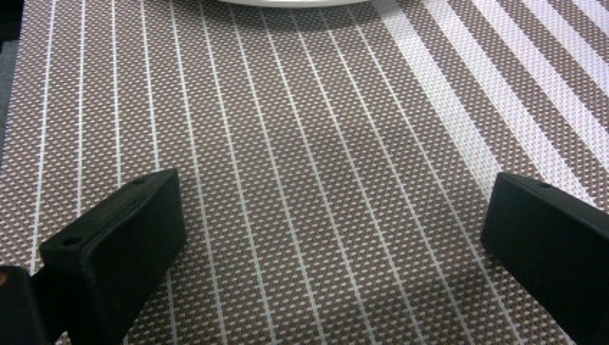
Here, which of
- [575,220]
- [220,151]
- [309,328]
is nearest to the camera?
[575,220]

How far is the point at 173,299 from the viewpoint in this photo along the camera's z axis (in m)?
0.088

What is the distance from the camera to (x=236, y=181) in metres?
0.103

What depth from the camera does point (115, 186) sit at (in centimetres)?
10.2

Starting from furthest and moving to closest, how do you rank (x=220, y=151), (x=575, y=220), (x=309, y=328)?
(x=220, y=151), (x=309, y=328), (x=575, y=220)

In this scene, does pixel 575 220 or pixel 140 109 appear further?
pixel 140 109

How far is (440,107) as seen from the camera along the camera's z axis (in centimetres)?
11.7

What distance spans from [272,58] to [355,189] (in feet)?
0.214

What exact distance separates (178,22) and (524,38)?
15.1 centimetres

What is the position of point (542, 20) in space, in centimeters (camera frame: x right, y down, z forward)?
(10.6, -6.8, 13.9)

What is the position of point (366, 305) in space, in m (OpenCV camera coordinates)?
(0.018, 0.037, 0.087)

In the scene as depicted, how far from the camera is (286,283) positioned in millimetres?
90

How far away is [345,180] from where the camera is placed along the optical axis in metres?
0.104

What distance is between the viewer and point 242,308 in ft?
0.285

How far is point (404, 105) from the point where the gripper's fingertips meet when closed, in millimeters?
43

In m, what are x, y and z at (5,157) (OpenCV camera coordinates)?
(-0.104, -0.005, 0.107)

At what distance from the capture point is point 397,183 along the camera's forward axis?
0.340ft

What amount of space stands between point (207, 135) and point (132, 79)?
0.042 m

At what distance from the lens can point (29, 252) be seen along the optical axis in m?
0.093

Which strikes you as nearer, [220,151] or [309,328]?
[309,328]

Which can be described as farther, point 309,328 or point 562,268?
point 309,328

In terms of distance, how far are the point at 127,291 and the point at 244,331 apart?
0.036m

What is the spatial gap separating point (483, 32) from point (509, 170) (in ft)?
0.221

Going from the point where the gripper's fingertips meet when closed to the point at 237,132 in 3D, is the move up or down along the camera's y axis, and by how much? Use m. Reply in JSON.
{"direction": "up", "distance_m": 0.022}

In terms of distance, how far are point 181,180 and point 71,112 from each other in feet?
0.175

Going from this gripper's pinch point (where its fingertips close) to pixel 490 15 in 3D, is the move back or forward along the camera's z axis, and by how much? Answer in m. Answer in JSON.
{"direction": "forward", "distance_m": 0.026}

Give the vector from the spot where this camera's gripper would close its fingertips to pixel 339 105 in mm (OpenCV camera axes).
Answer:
(4, -33, 4)
